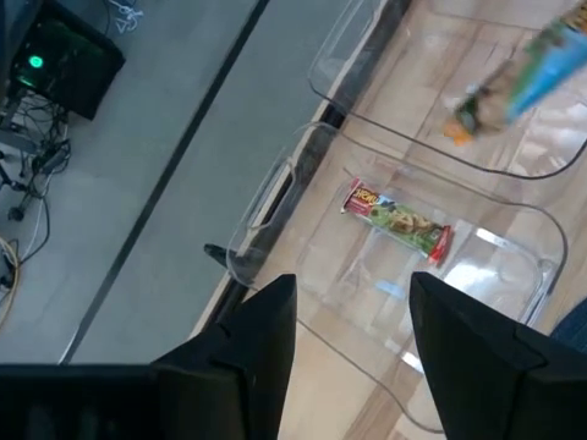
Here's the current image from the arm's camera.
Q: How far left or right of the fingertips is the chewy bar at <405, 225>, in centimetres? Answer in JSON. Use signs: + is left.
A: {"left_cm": -7.5}
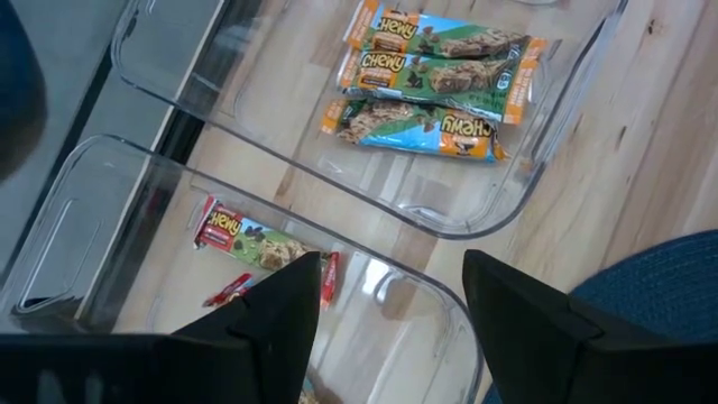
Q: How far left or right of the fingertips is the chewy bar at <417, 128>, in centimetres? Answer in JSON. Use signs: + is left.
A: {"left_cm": -2.8}
